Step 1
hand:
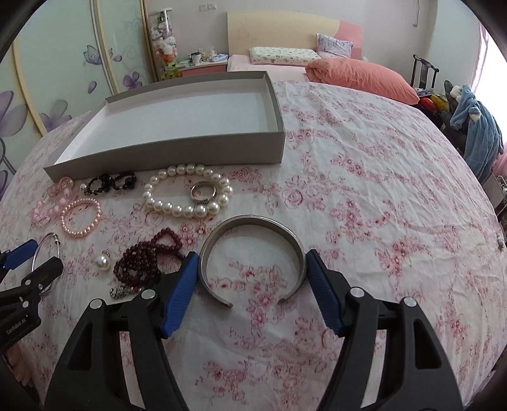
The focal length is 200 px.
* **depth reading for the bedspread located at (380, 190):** 0.157 metres
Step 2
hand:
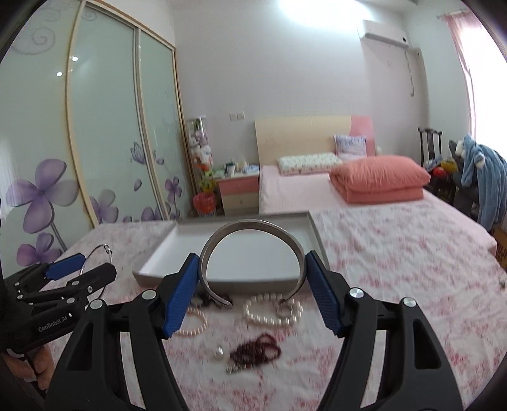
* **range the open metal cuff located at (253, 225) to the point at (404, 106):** 3.080 metres
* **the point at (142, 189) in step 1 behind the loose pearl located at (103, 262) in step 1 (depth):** 0.051 metres
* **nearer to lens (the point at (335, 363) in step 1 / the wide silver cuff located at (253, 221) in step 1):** The point at (335, 363) in step 1
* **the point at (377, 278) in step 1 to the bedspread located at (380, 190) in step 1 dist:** 0.088 metres
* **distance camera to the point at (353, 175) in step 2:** 1.106 metres
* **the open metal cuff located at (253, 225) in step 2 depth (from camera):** 0.133 metres
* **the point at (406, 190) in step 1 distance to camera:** 0.157 metres
